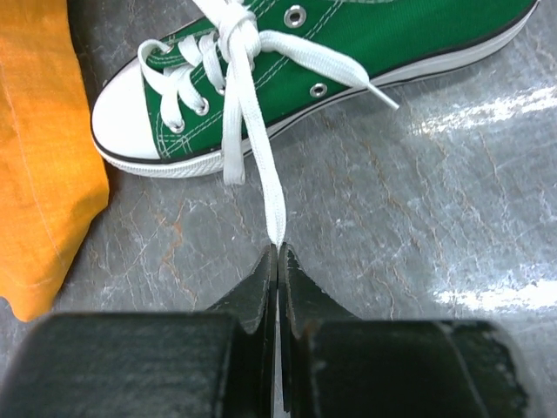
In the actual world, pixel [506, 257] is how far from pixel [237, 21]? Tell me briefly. From pixel [506, 257] to pixel [237, 21] it is 0.167 m.
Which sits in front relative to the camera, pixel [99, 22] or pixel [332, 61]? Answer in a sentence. In the comparison between pixel [99, 22] and pixel [332, 61], the closer to the camera is pixel [332, 61].
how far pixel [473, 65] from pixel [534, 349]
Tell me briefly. The estimated distance from pixel [534, 349] to pixel [473, 65] is 0.145 m.
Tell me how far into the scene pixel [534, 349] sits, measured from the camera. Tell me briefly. The distance from the camera to pixel [534, 349] is 0.163 m.
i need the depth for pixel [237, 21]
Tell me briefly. The camera sees pixel [237, 21] at a depth of 0.139 m.
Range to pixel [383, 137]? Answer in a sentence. The estimated depth of pixel [383, 137] from the camera is 0.191 m.
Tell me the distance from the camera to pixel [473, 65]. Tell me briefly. The scene depth at pixel [473, 65] is 0.176 m.
